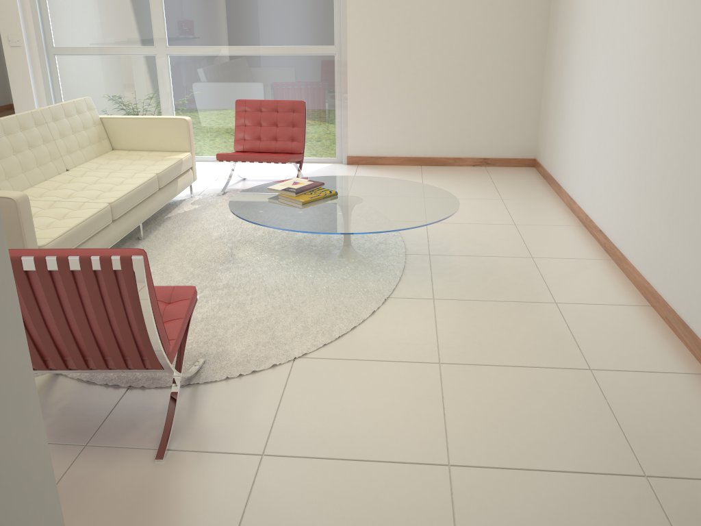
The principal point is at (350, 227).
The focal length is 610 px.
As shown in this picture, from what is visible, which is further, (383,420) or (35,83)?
(35,83)

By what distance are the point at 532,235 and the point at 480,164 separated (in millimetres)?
2225

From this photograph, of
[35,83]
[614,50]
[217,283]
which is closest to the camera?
[217,283]

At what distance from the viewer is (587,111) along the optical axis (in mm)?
4790

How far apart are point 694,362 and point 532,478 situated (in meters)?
1.24

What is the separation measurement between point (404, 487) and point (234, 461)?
640 millimetres

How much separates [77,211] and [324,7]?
3684mm

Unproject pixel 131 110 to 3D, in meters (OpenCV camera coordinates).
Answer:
(-2.49, -1.32, 6.89)

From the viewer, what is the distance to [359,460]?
227 centimetres

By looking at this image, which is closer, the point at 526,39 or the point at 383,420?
the point at 383,420

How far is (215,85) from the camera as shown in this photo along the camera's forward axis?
6714 mm

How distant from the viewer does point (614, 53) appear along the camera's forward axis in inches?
165

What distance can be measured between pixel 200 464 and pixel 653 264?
2.67 m

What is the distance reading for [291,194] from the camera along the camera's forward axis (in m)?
4.07

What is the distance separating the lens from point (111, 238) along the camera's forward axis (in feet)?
13.0

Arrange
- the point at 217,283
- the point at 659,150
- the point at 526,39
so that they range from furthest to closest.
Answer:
the point at 526,39, the point at 217,283, the point at 659,150

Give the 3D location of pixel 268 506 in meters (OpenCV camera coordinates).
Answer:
(-0.28, 0.94, 2.05)

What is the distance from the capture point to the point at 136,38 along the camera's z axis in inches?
261

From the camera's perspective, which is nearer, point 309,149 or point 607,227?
point 607,227

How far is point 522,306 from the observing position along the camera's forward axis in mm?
3450

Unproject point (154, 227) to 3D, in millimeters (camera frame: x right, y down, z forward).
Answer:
(-1544, 4, 4772)

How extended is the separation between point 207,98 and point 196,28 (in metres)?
0.74

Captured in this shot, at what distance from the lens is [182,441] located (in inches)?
93.3
